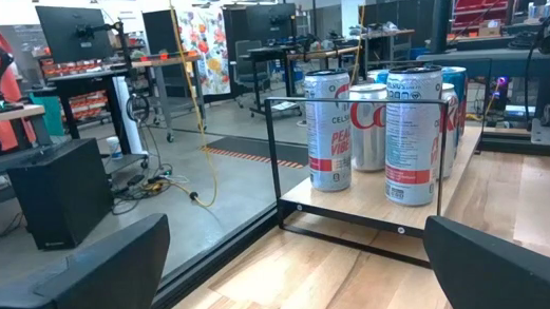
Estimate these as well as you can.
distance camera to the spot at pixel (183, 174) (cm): 275.0
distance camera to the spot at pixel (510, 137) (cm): 67.8
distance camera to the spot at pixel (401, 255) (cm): 38.4
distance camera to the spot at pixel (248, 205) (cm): 212.6
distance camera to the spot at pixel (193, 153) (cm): 325.6
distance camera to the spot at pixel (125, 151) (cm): 285.7
